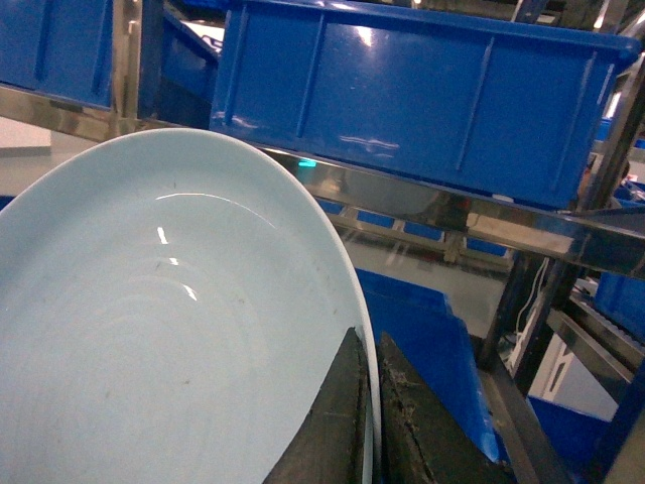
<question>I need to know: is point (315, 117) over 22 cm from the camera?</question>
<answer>yes</answer>
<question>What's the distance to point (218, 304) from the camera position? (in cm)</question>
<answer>Depth: 12.6 cm.</answer>
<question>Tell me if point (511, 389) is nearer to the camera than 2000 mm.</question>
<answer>yes</answer>
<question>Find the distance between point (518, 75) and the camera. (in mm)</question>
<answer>About 408 mm from the camera.</answer>
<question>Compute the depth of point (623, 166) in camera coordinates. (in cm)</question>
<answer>It's 79.7 cm away.</answer>
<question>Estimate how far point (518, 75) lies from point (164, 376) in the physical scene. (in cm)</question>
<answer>Straight line: 43.4 cm.</answer>
